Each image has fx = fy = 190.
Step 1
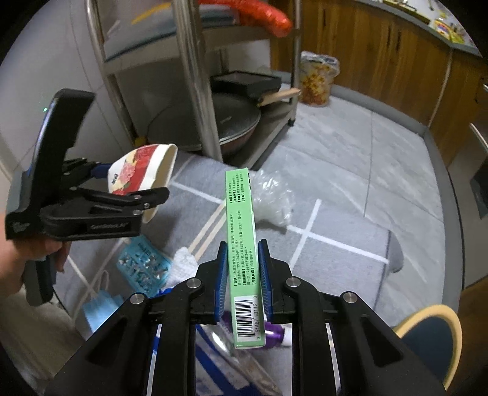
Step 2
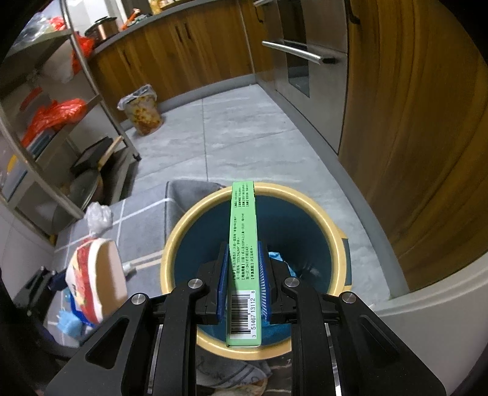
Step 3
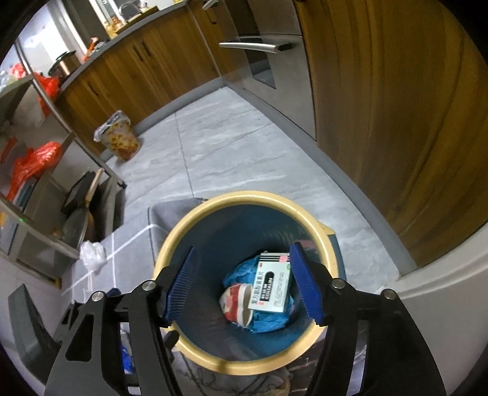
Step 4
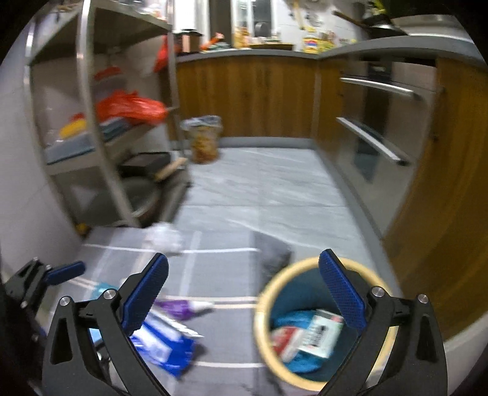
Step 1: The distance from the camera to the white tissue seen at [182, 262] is 20.3 centimeters.
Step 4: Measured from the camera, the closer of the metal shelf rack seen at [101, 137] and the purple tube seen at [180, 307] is the purple tube.
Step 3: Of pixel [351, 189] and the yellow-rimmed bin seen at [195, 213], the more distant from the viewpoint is pixel [351, 189].
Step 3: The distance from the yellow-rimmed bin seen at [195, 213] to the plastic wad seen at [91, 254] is 31.3 centimeters.
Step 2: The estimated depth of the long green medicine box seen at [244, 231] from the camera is 12.5 centimeters.
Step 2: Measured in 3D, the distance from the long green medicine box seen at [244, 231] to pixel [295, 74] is 70.9 centimeters.
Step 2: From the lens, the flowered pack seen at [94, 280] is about 9.6 centimeters away.
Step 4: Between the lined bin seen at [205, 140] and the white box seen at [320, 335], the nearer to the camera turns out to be the white box.
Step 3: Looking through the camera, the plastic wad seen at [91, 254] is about 32.8 centimeters away.
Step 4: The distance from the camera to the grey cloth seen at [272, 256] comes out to 46.3 centimeters.
